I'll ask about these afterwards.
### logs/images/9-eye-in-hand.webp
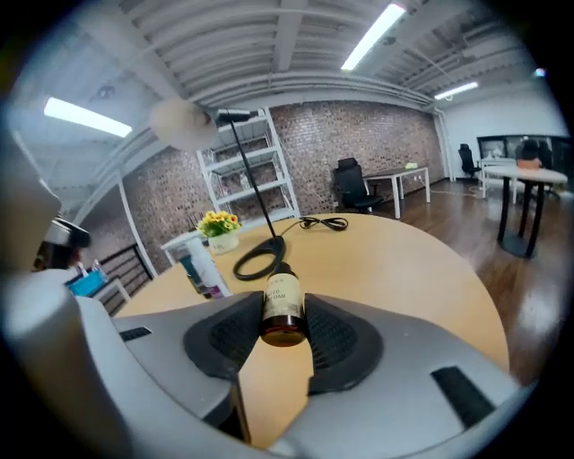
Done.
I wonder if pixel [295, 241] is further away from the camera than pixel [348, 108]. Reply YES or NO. NO
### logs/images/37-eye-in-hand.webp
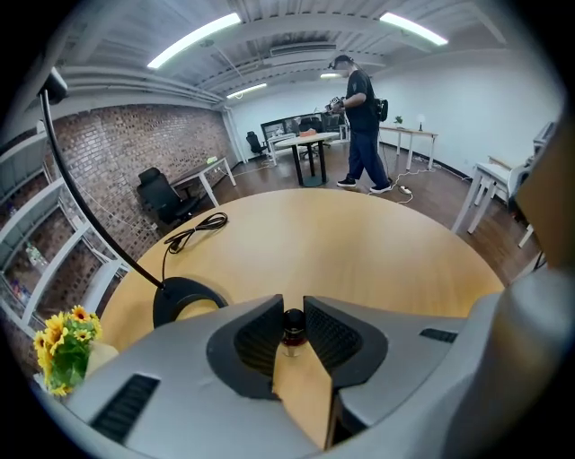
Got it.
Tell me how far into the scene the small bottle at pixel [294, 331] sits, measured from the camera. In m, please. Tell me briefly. About 0.10 metres from the camera.
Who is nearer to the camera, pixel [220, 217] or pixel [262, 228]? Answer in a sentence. Pixel [262, 228] is closest.
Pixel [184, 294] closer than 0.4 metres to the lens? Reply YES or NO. YES
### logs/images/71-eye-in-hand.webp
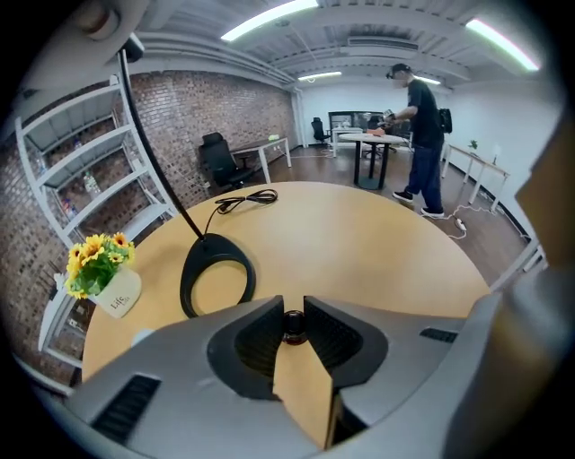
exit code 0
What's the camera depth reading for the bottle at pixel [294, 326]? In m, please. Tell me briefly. 0.10 metres.
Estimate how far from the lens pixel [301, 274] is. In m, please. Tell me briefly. Approximately 0.22 metres.
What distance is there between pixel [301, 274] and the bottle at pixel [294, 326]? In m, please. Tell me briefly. Looks like 0.12 metres.
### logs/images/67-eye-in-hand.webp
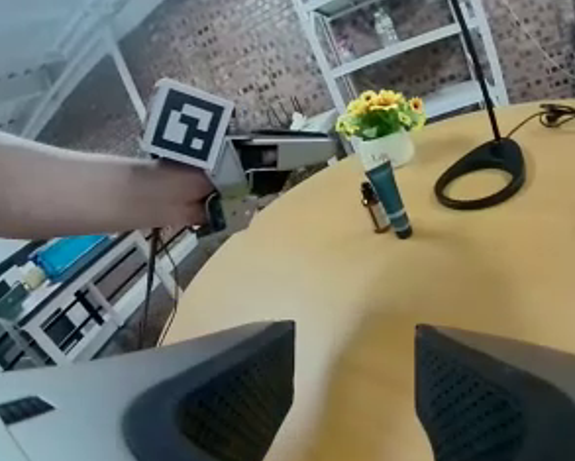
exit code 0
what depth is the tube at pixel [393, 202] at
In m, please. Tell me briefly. Maybe 0.38 metres.
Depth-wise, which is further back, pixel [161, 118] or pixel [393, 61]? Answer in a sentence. Pixel [393, 61] lies farther out.
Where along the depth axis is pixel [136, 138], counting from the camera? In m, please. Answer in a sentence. Its depth is about 3.40 metres.
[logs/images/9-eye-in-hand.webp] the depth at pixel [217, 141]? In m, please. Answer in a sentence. It's about 1.64 metres away.
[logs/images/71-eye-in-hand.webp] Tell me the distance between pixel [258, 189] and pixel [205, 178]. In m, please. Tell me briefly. approx 2.10 metres
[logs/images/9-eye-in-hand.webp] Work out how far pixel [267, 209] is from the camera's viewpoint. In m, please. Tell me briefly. Estimated at 2.35 metres.
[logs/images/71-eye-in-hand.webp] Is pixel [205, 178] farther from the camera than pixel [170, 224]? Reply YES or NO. YES
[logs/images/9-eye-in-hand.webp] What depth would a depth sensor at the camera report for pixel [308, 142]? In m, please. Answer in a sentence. The camera is 2.19 metres from pixel [308, 142].
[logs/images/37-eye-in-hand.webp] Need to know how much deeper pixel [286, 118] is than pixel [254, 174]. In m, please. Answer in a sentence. Pixel [286, 118] is farther by 0.84 metres.
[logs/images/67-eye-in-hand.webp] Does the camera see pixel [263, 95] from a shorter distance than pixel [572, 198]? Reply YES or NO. NO
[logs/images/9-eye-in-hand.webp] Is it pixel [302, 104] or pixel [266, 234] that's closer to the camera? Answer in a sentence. Pixel [266, 234] is the nearer one.
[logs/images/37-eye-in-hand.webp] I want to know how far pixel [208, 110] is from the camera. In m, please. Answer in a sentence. It's 3.27 metres away.
